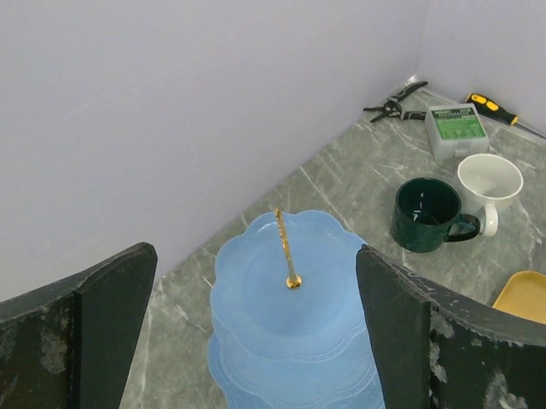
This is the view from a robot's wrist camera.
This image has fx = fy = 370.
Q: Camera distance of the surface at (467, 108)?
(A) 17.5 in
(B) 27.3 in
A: B
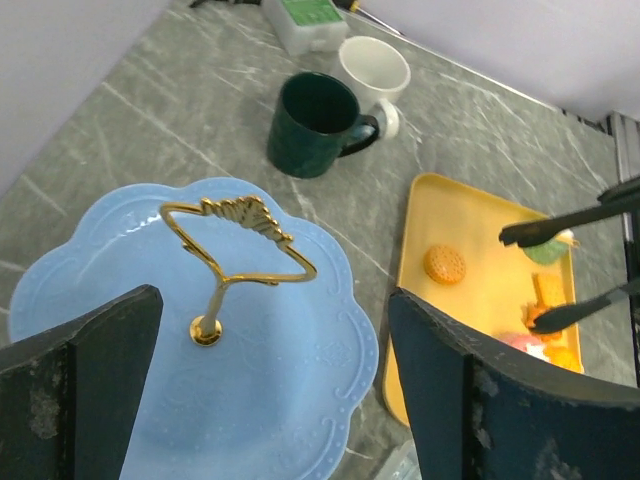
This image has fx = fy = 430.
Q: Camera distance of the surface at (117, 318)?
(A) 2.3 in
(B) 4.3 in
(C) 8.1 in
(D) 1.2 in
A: B
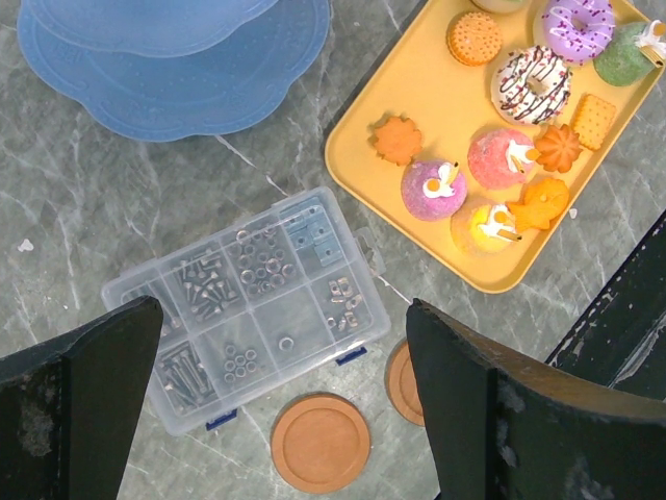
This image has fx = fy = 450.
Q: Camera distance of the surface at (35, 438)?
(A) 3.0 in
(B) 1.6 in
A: A
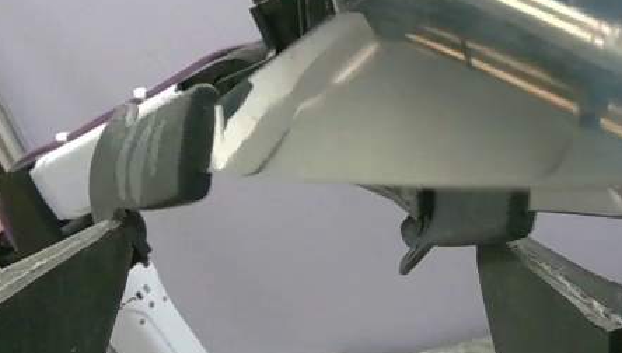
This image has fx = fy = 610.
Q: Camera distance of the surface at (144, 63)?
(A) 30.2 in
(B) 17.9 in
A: A
